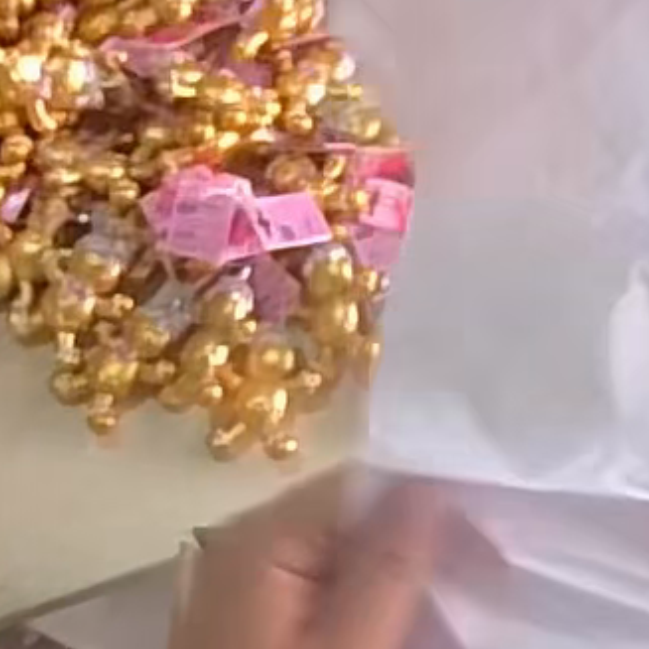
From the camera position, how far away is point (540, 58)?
0.439m

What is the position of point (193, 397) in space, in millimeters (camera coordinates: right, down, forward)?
(-96, 55, 928)

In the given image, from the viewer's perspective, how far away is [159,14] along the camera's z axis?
1.067m

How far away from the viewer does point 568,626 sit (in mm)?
363

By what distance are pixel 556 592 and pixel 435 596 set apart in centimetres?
3.7

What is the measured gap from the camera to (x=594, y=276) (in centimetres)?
41.4

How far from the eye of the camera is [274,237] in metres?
0.950

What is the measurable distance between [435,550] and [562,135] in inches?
6.72

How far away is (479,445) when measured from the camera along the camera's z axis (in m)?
0.350

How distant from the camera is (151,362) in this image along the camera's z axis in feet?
3.086

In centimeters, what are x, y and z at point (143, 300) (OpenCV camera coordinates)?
(-13.9, -1.8, 97.8)

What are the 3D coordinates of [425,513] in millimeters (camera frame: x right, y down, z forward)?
(29, 54, 349)

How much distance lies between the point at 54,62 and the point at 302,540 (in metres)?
0.719

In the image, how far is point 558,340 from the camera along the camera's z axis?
385 millimetres

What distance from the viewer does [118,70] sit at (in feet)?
3.360
